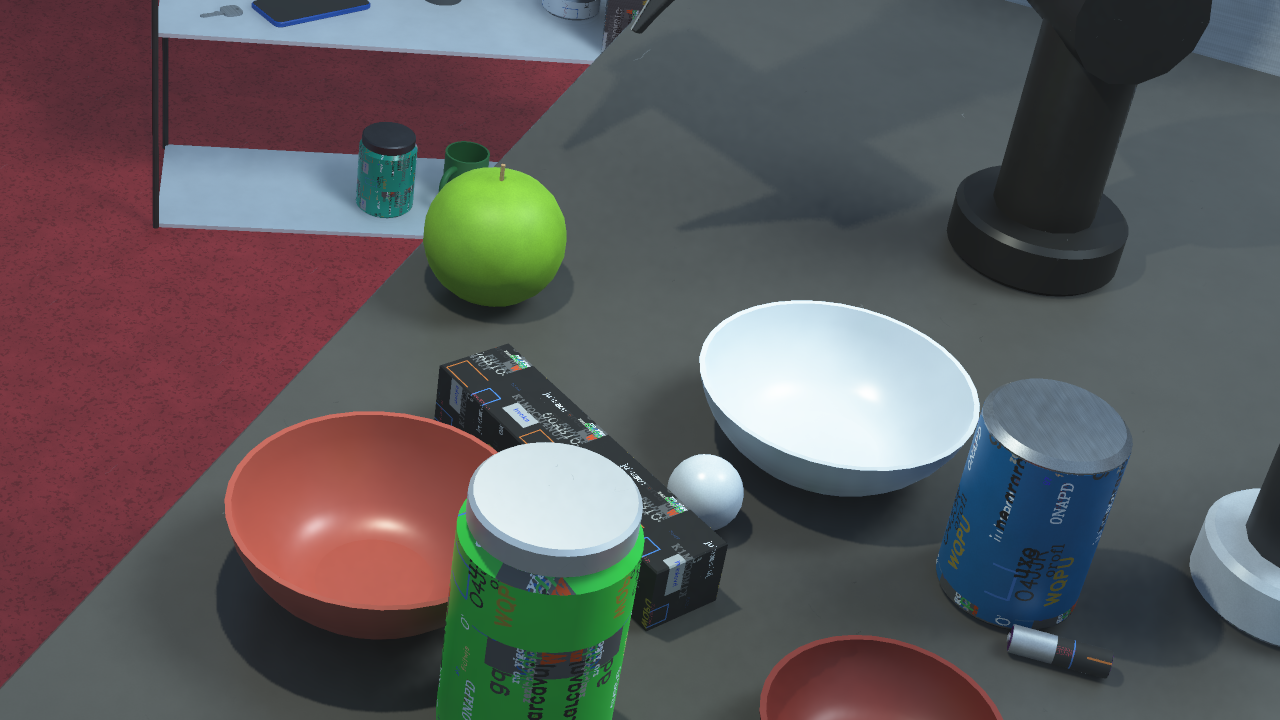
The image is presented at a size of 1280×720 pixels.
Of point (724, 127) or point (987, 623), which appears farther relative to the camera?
point (724, 127)

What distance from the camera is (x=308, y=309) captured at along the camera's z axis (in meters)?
2.70

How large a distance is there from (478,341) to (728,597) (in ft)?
0.79

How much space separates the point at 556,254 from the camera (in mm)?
1127

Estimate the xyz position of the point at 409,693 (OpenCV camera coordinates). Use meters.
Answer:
(-0.105, 0.152, 0.890)

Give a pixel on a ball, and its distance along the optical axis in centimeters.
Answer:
(708,488), 98.7 centimeters

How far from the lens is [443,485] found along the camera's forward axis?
97.4 centimetres

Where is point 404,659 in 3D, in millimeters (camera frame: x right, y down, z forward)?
(-110, 140, 907)

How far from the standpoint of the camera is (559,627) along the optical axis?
79.5 cm

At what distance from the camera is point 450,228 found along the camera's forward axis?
1.11m

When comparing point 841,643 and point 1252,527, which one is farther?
point 1252,527

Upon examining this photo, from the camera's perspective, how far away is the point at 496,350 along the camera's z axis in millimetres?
1050

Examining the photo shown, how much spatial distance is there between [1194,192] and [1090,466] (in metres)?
0.54

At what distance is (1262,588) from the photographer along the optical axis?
987 millimetres

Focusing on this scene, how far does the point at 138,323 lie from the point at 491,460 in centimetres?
190.6

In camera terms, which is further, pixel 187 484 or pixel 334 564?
pixel 187 484

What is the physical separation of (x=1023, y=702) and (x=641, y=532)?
0.24 m

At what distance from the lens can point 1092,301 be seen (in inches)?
49.33

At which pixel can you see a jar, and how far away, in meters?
(541,587), 0.785 meters
